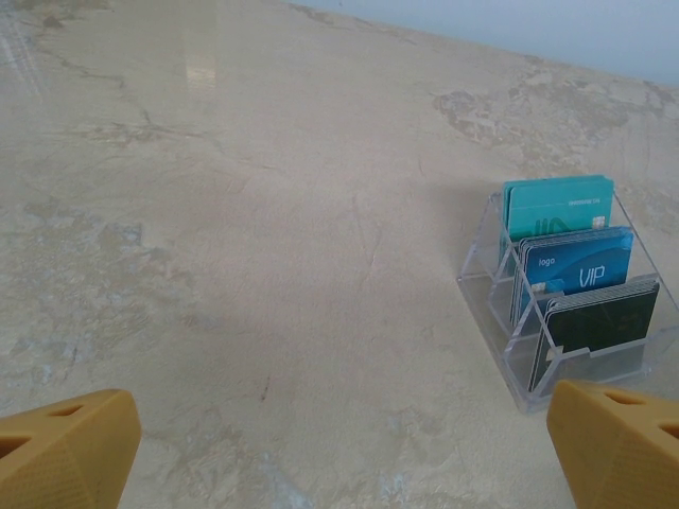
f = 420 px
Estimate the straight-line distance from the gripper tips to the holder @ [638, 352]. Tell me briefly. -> Something like 24 centimetres.
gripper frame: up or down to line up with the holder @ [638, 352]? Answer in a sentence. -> It's down in the gripper's frame.
